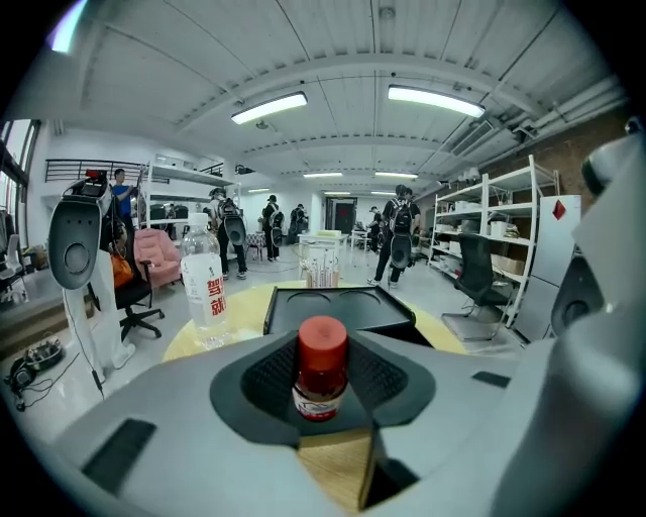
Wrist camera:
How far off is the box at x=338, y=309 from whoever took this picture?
0.26 metres.

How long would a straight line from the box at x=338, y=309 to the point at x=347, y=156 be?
4.45 metres.

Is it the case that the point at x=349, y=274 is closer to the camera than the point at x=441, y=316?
Nope.

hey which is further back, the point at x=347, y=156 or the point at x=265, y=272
The point at x=347, y=156.

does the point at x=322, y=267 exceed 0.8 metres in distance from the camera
Nope.

